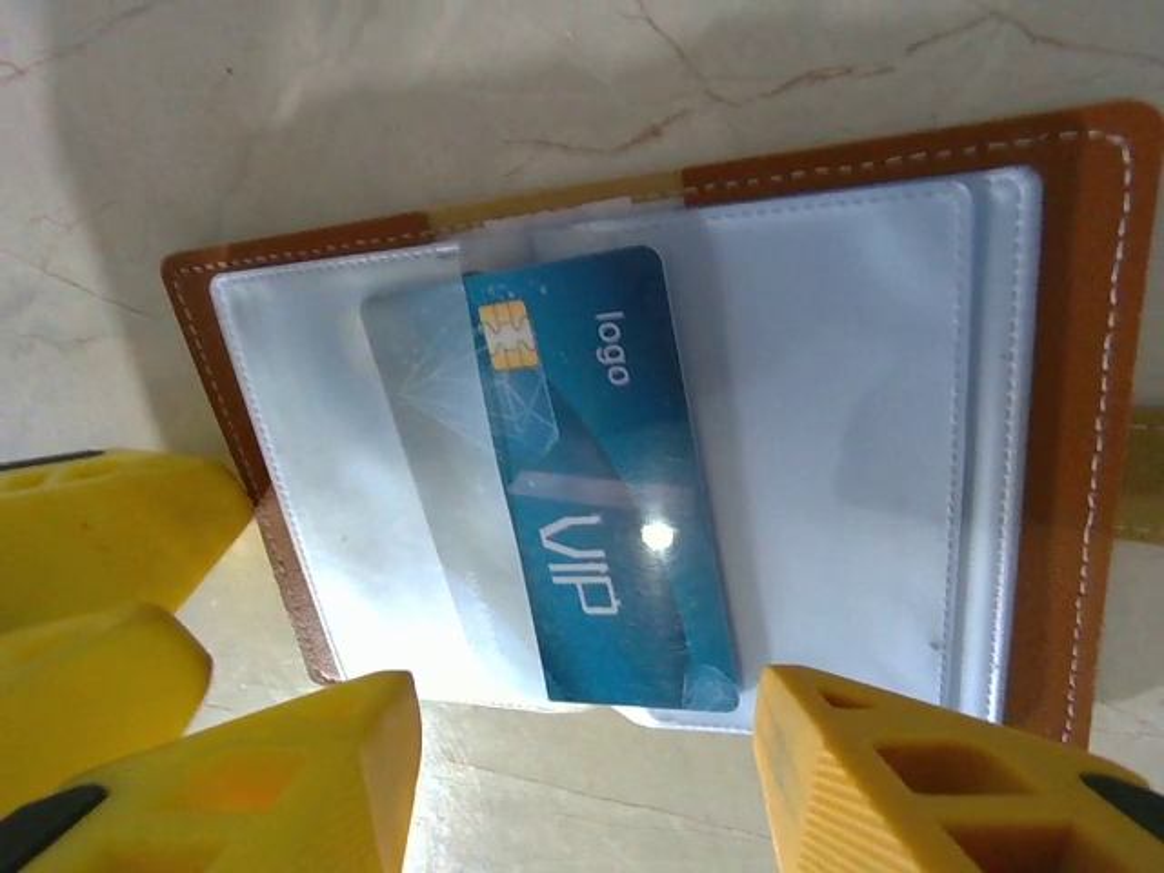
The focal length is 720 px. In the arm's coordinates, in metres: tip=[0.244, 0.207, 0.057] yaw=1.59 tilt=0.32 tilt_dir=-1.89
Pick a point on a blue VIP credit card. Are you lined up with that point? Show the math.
Blue VIP credit card: pixel (601, 491)
Where the gripper would land: (645, 569)
Gap right in the picture ≈ -0.008 m
Gap up in the picture ≈ 0.014 m
Picture right, in the arm's axes = (cos(yaw), sin(yaw)) = (cos(1.59), sin(1.59)) = (-0.019, 1.000)
Picture up, in the arm's axes = (-sin(yaw), cos(yaw)) = (-1.000, -0.019)
Move = gap right * picture right + gap up * picture up = -0.008 * (-0.019, 1.000) + 0.014 * (-1.000, -0.019) = (-0.014, -0.008) m
Target = tip + move = (0.244, 0.207) + (-0.014, -0.008) = (0.230, 0.199) m
Distance to move = sqrt((-0.014)^2 + (-0.008)^2) = 0.016 m
Lined up (within 0.02 m)? 0.016 < 0.02, so yes
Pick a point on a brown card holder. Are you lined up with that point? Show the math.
Brown card holder: pixel (1073, 364)
Where the gripper would land: (645, 569)
Gap right in the picture ≈ 0.060 m
Gap up in the picture ≈ 0.040 m
Picture right, in the arm's axes = (cos(yaw), sin(yaw)) = (cos(1.59), sin(1.59)) = (-0.019, 1.000)
Picture up, in the arm's axes = (-sin(yaw), cos(yaw)) = (-1.000, -0.019)
Move = gap right * picture right + gap up * picture up = 0.060 * (-0.019, 1.000) + 0.040 * (-1.000, -0.019) = (-0.041, 0.059) m
Target = tip + move = (0.244, 0.207) + (-0.041, 0.059) = (0.203, 0.266) m
Distance to move = sqrt((-0.041)^2 + 0.059^2) = 0.072 m
Lined up (within 0.02 m)? 0.072 >= 0.02, so no
